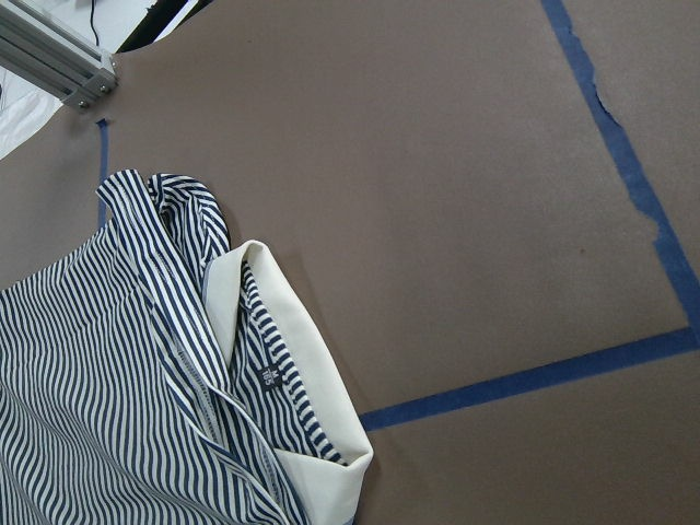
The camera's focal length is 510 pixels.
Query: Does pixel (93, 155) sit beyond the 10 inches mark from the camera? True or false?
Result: true
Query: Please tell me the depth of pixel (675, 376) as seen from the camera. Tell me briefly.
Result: The camera's distance to pixel (675, 376) comes out to 8.4 inches.
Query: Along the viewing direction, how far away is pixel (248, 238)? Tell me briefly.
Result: Pixel (248, 238) lies at roughly 14.4 inches from the camera.
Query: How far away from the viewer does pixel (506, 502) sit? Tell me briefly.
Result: The range from the camera to pixel (506, 502) is 9.1 inches.
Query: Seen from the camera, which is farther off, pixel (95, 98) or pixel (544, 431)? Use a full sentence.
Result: Between pixel (95, 98) and pixel (544, 431), the one lying at greater depth is pixel (95, 98).
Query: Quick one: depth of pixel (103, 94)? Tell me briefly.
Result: The camera's distance to pixel (103, 94) comes out to 20.3 inches.
